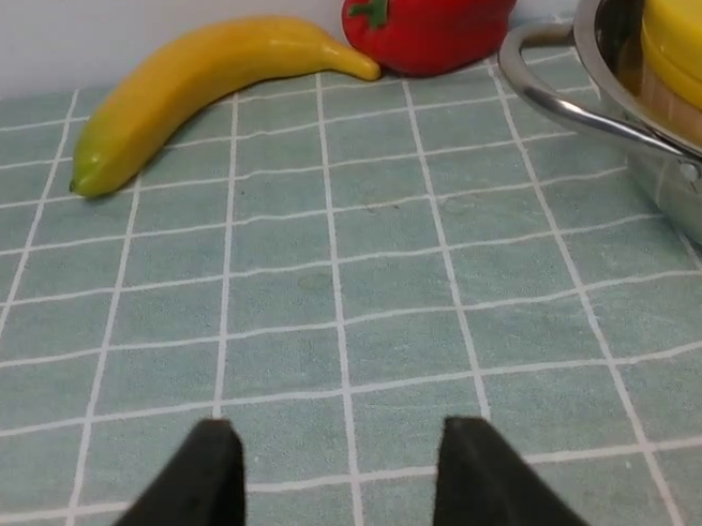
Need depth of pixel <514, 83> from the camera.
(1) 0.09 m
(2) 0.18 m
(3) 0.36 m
(3) 0.36 m
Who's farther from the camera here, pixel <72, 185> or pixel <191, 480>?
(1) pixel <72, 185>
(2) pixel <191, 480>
(1) pixel <72, 185>
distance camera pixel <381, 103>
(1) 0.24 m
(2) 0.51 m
(2) 0.51 m
